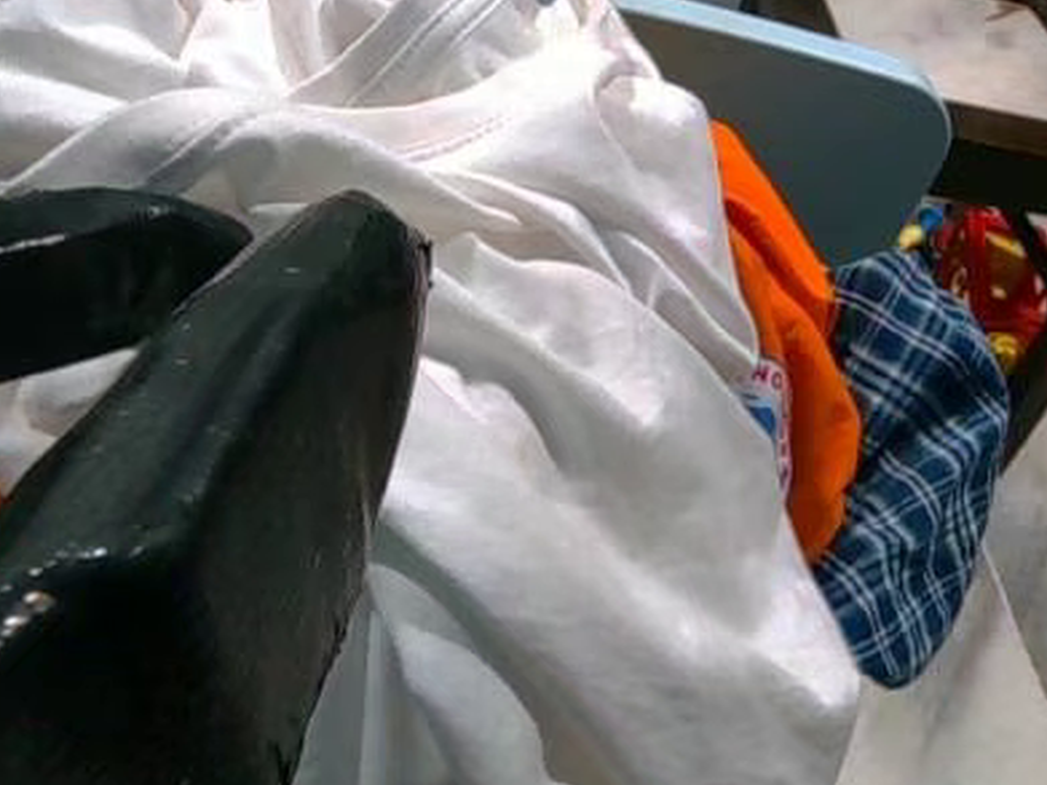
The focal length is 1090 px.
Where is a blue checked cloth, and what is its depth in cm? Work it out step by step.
Position in the image: (914, 354)
Edge pixels: (899, 685), (925, 270)
Apparent span = √((925 − 899)² + (685 − 270)²) = 416 px
True span ≈ 14.6 cm
Depth = focal length × true span ÷ apparent span = 1090 × 14.6 ÷ 416 = 38.3 cm
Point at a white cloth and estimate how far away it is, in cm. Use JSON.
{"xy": [593, 647], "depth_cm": 20.2}
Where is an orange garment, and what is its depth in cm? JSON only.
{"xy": [783, 274], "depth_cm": 38.5}
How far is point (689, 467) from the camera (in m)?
0.257
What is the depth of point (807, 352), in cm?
37.3
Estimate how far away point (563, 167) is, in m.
0.285
